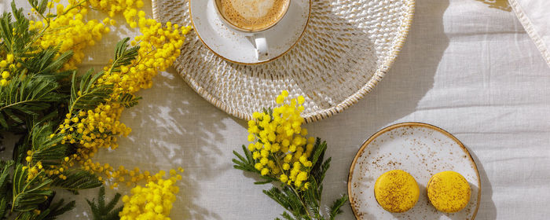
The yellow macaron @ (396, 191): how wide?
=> 46 mm
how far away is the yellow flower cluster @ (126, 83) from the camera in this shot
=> 545 mm
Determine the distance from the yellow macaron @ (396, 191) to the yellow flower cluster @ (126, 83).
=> 289 mm
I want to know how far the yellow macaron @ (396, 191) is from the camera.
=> 562 mm
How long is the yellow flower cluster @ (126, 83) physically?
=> 162 mm
